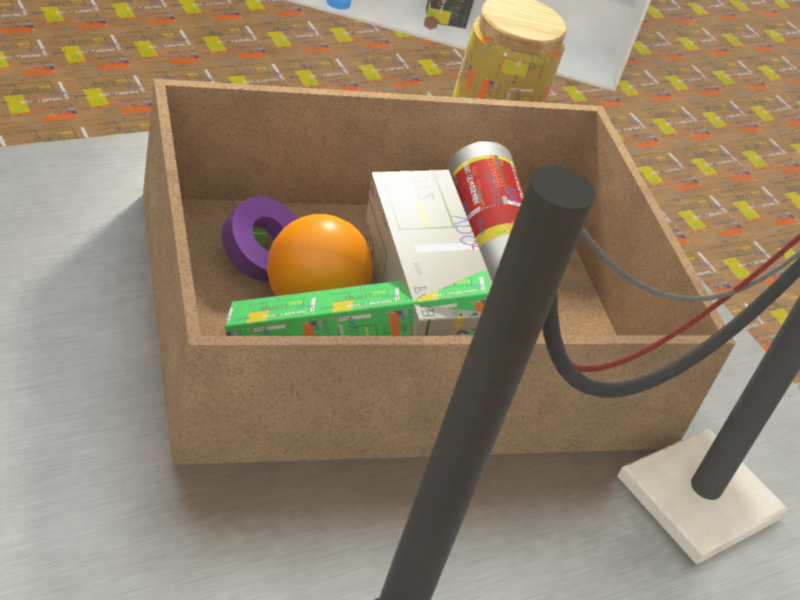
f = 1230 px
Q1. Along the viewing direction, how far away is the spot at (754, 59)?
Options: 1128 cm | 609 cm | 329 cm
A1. 329 cm

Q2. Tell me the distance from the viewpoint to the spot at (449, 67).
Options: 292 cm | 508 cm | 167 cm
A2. 292 cm

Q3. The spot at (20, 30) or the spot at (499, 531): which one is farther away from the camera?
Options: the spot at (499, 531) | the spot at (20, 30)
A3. the spot at (20, 30)

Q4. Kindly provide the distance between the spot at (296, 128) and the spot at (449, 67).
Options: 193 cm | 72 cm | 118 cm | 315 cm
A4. 193 cm

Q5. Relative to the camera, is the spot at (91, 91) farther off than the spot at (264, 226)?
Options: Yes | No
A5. Yes

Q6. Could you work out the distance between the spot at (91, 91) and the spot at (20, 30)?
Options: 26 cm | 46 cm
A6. 26 cm

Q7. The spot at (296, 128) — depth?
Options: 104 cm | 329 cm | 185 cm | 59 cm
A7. 104 cm

